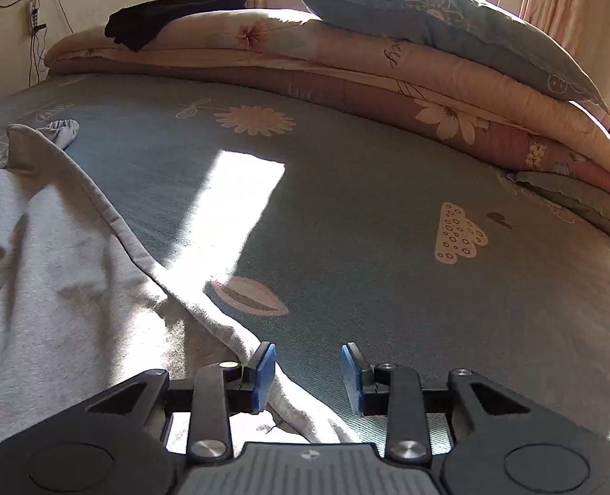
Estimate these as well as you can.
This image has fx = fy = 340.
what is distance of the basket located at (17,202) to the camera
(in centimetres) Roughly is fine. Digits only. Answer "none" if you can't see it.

none

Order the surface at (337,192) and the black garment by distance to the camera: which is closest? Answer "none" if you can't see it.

surface at (337,192)

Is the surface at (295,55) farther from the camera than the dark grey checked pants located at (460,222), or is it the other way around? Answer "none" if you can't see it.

none

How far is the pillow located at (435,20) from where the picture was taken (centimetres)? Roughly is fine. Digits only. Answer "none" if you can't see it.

51

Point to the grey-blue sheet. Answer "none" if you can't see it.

(413,197)

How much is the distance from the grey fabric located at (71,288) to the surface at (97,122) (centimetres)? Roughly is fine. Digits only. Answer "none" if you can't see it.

44

